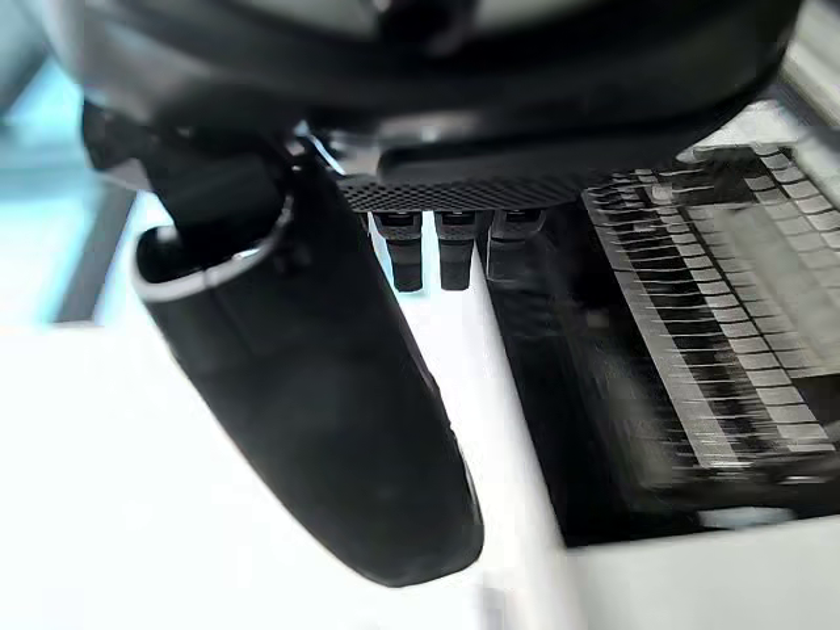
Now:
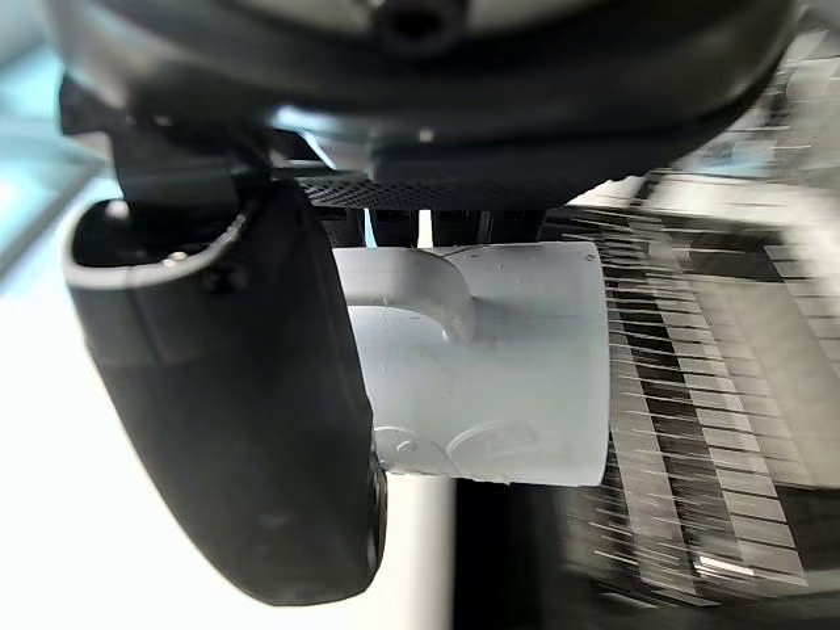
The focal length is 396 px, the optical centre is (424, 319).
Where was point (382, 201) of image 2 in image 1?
on the gripper
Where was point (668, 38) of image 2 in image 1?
on the gripper
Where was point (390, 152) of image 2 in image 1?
on the gripper
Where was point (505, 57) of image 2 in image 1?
on the gripper
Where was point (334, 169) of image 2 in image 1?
on the gripper
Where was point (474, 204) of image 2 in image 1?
on the gripper
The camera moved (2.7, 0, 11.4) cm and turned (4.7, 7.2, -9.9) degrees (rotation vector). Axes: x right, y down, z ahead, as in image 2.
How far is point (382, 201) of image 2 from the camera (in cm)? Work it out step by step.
In image 1: it moves with the camera, so can't triangulate
Estimated depth ≈ 8.0 cm
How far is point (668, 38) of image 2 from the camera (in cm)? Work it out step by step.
In image 1: it moves with the camera, so can't triangulate
Estimated depth ≈ 4.1 cm
